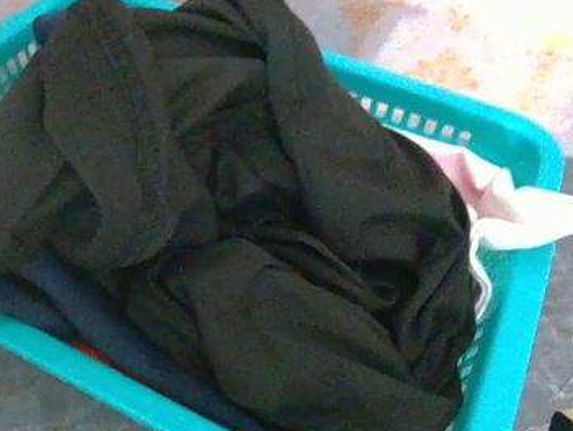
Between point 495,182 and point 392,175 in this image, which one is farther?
point 495,182

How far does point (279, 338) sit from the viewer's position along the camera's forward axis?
25.3cm

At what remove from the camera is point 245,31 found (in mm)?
289

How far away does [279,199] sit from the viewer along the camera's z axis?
0.979 feet

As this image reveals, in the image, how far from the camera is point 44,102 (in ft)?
0.833

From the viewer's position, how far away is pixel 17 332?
26.4 cm

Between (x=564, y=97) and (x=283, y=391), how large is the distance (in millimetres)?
381

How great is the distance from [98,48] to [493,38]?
33.4 centimetres

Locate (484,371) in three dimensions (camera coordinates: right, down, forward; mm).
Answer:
(83, 66, 281)

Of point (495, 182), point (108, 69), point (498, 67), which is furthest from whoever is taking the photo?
point (498, 67)

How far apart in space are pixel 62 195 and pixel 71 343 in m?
0.072

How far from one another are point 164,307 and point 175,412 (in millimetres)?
42

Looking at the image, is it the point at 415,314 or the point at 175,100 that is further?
the point at 415,314

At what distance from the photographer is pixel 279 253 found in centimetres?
28.2

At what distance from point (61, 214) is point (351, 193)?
125 mm

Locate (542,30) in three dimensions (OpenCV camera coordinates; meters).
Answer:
(0.184, -0.134, 0.483)

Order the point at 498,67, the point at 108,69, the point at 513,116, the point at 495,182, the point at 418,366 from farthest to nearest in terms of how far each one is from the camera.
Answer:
the point at 498,67 > the point at 513,116 > the point at 495,182 > the point at 418,366 > the point at 108,69

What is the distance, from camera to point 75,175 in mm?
244

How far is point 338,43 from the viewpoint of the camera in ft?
1.675

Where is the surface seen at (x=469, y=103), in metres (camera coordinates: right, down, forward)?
(0.108, -0.067, 0.395)

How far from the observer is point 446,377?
0.294m

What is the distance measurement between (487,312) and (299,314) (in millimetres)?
108
